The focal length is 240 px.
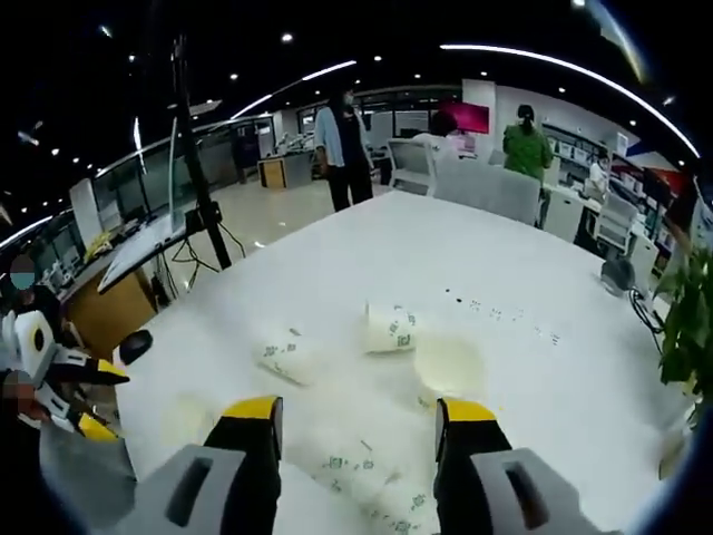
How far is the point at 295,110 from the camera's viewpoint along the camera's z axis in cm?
453.6

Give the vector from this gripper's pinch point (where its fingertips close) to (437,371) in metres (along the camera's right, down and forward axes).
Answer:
(0.065, 0.026, 0.075)

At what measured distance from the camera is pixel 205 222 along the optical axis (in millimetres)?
527

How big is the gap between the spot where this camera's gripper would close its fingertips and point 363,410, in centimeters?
15.6

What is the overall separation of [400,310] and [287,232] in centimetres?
237.7

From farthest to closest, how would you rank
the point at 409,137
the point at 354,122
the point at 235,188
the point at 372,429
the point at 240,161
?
the point at 235,188 → the point at 240,161 → the point at 409,137 → the point at 354,122 → the point at 372,429

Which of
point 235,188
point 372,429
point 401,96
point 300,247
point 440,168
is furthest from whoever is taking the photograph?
point 235,188

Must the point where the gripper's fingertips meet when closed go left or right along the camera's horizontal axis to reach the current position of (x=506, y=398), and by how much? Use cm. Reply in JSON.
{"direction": "right", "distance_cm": 18.6}

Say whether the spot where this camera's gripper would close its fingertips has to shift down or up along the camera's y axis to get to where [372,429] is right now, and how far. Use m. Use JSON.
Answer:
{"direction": "down", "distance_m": 0.109}

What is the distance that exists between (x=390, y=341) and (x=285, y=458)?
19.5cm

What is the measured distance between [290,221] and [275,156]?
2421 millimetres

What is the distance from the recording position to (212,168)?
442.5cm

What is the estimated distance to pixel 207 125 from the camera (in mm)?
3823

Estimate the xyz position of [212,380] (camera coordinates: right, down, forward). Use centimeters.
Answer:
(-21.7, 14.3, 28.2)

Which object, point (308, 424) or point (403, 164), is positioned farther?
point (403, 164)

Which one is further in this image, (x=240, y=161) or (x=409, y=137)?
(x=240, y=161)

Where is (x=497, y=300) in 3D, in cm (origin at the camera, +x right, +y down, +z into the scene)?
(26.9, 2.8, 39.1)

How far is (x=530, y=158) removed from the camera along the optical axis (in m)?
1.33

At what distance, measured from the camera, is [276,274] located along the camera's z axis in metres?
0.50

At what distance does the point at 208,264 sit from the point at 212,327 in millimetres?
2062

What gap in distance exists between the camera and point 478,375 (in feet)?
0.63

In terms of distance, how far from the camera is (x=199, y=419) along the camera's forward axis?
0.744ft

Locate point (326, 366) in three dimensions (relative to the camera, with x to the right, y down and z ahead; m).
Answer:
(-0.041, 0.111, 0.308)

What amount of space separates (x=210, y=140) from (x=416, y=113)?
15.769 ft

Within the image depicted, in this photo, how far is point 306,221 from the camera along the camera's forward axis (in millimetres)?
2682

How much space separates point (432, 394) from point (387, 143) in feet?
6.25
